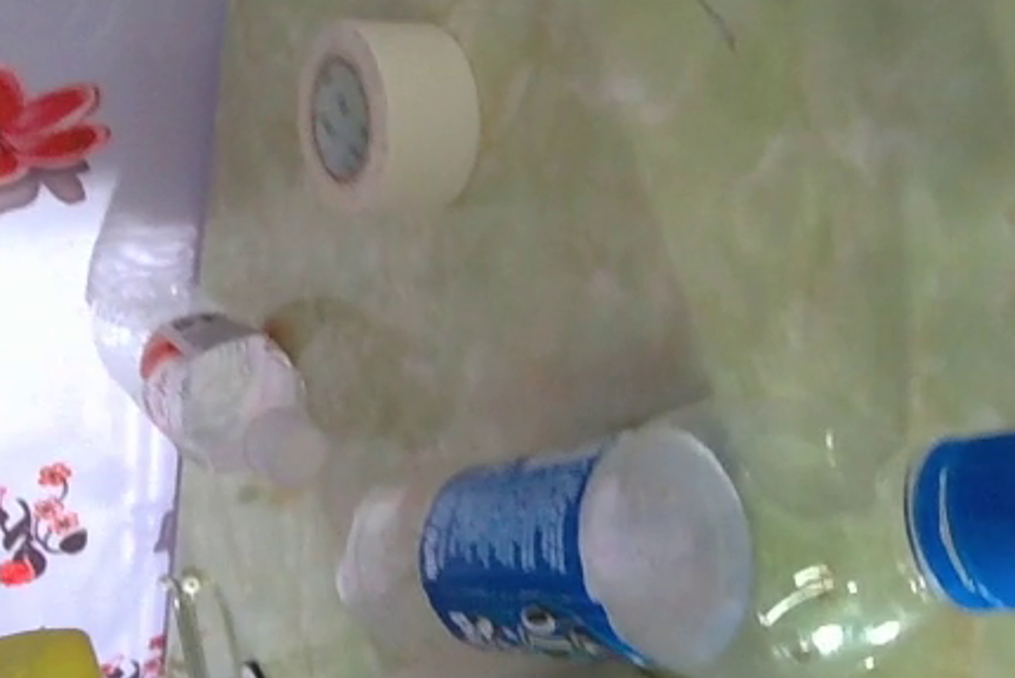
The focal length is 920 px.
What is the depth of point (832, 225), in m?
0.213
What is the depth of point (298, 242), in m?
0.442
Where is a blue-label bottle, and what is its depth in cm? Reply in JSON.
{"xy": [560, 553], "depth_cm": 22.1}
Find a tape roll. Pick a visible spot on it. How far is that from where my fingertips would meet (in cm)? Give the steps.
Where the fingertips would meet: pixel (559, 666), depth ~ 9.3 cm
Tape roll: pixel (390, 114), depth ~ 29.0 cm
Forward = object depth - fingertip depth = 29.0 - 9.3 = 19.7 cm
Right of the fingertips ~ -5.0 cm
Down from the fingertips ~ -9.7 cm
Distance = sqrt(forward**2 + right**2 + down**2) = sqrt(19.7**2 + (-5.0)**2 + (-9.7)**2) = 22.5 cm
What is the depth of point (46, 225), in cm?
50.9
